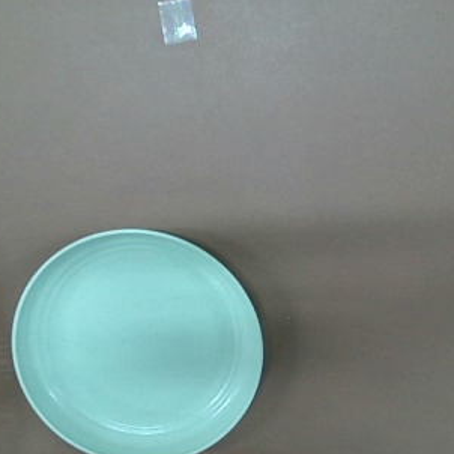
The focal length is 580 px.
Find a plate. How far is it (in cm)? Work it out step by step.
Location: (136, 346)
Edges: (12, 348), (263, 348)
Size in pixels = 263 - 12 = 251 px
Physical size: about 19.9 cm
Depth = focal length * physical size / size in pixels = 580 * 19.9 / 251 = 46.0 cm
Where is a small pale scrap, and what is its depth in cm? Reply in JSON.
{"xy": [178, 23], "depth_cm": 42.6}
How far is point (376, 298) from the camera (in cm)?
46.9
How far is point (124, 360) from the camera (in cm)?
48.3
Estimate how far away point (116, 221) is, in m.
0.462
